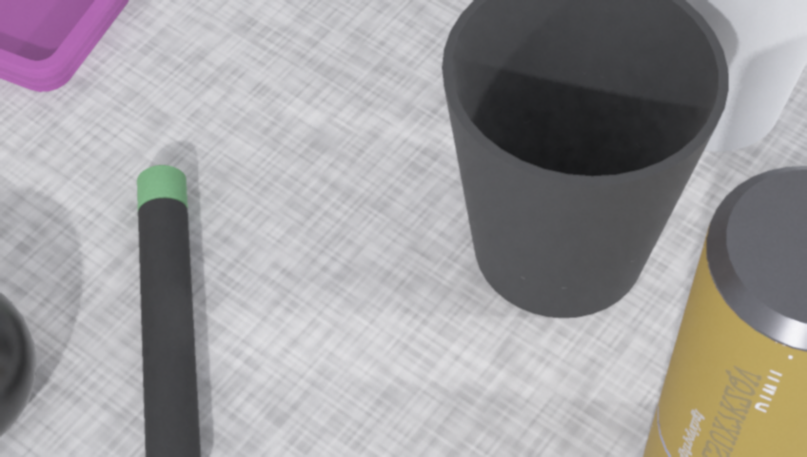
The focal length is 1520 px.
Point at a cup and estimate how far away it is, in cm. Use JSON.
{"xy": [577, 121], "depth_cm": 51.0}
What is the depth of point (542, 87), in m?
0.498
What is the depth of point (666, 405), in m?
0.420
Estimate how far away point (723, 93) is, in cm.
43.7
